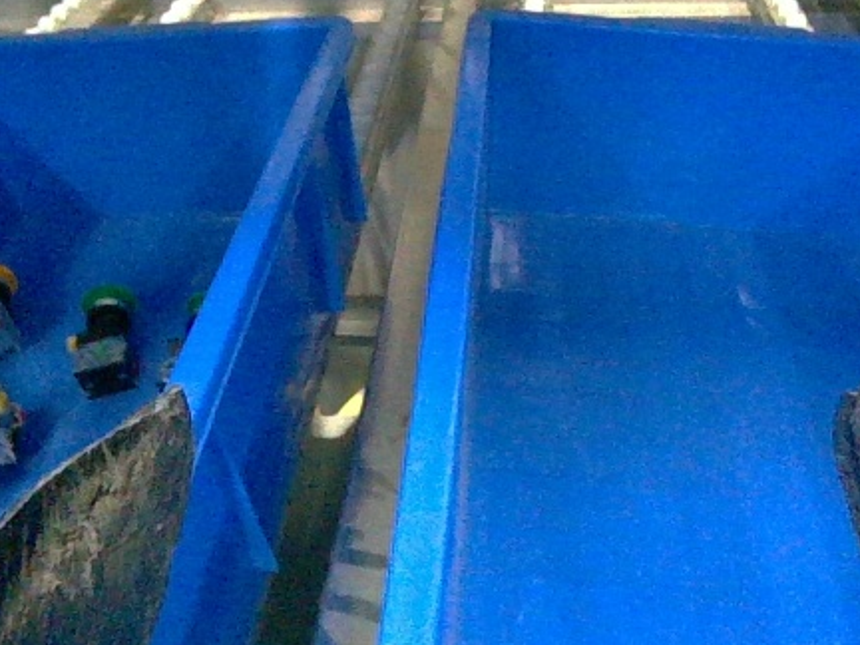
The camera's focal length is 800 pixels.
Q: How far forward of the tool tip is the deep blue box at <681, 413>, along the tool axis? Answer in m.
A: ~0.313 m
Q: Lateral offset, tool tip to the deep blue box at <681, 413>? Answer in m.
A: Right: 0.145 m
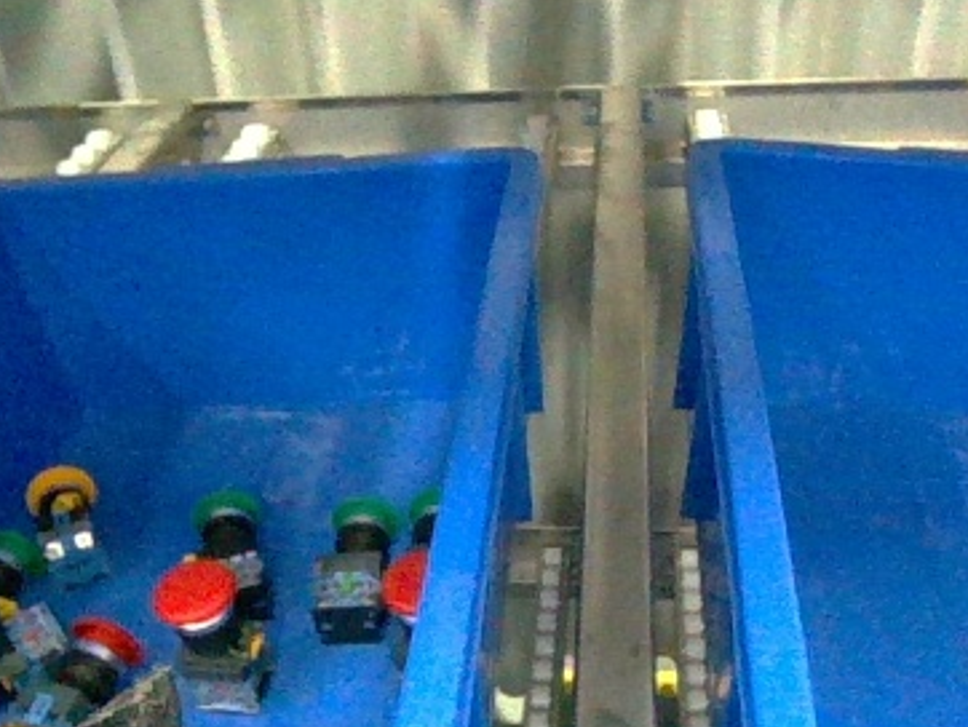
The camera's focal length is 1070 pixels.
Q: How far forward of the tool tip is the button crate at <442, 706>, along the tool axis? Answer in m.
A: ~0.158 m
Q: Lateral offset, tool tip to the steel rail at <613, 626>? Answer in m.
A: Right: 0.036 m
